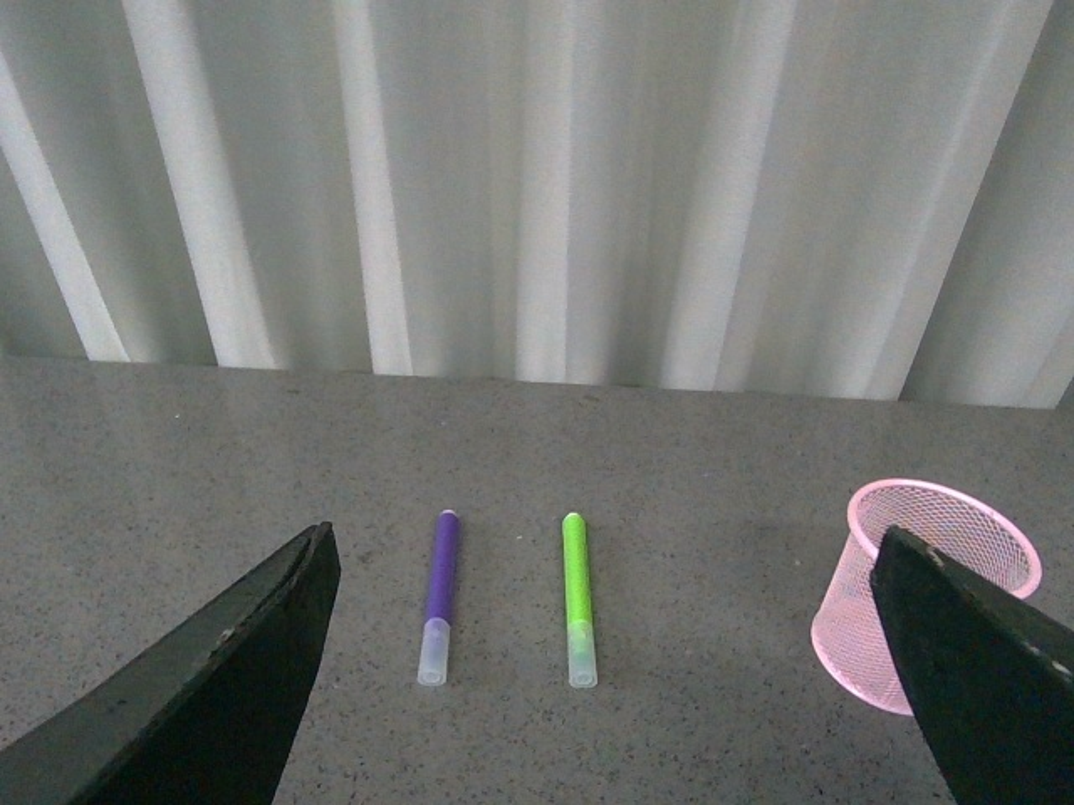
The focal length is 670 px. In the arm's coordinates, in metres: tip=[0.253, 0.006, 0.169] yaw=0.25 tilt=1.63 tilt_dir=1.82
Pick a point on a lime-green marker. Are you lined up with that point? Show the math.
Lime-green marker: pixel (576, 560)
Going straight down, the gripper lands: below the image
Error right in the image ≈ 0.024 m
Error up in the image ≈ 0.272 m
Image right, in the arm's axes = (cos(yaw), sin(yaw)) = (cos(0.25), sin(0.25)) = (0.969, 0.247)
Image up, in the arm's axes = (-sin(yaw), cos(yaw)) = (-0.247, 0.969)
Move = error right × image right + error up × image up = 0.024 × (0.969, 0.247) + 0.272 × (-0.247, 0.969) = (-0.044, 0.269) m
Target = tip + move = (0.253, 0.006) + (-0.044, 0.269) = (0.209, 0.275) m
Distance to move = √((-0.044)² + 0.269²) = 0.273 m
Lined up (within 0.02 m)? 0.273 ≥ 0.02, so no
